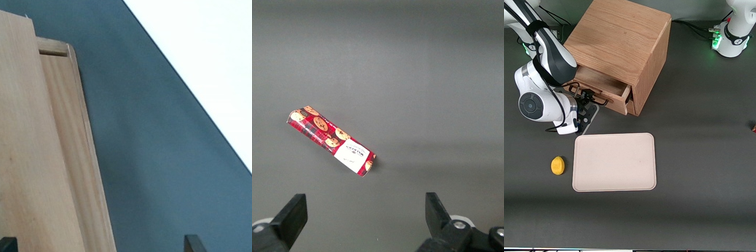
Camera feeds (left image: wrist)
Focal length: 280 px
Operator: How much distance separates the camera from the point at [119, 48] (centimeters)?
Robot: 35.3 centimeters.
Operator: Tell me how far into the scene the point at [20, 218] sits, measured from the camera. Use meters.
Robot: 0.169 meters.
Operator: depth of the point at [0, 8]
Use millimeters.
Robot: 416 millimeters.
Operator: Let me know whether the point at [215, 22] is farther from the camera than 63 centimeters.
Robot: Nope.
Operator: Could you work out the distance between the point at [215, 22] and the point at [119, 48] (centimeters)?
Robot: 11.5 centimeters.
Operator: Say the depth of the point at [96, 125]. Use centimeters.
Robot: 38.4 centimeters.
